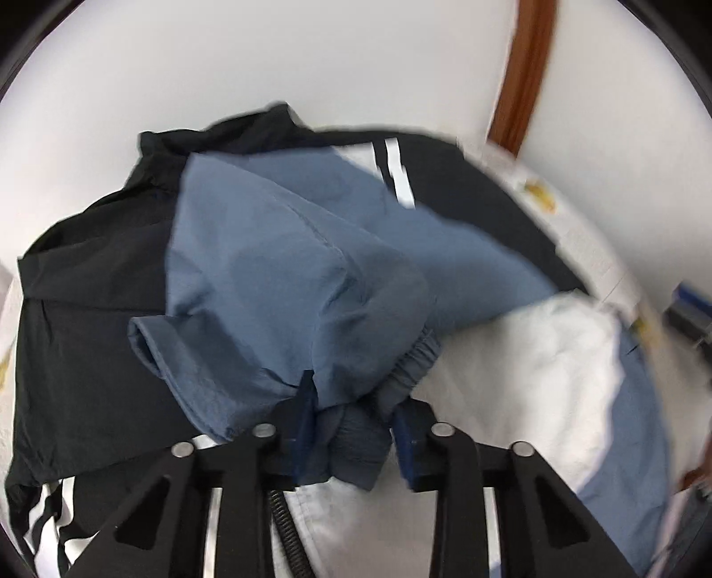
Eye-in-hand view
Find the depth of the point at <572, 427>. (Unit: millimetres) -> 123 millimetres
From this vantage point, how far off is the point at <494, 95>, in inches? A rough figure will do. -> 13 inches
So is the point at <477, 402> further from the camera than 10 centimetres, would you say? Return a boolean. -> true
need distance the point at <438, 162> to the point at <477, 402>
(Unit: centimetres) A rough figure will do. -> 26 centimetres
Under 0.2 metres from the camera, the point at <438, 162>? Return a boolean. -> false
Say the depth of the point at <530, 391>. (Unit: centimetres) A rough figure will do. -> 14 centimetres
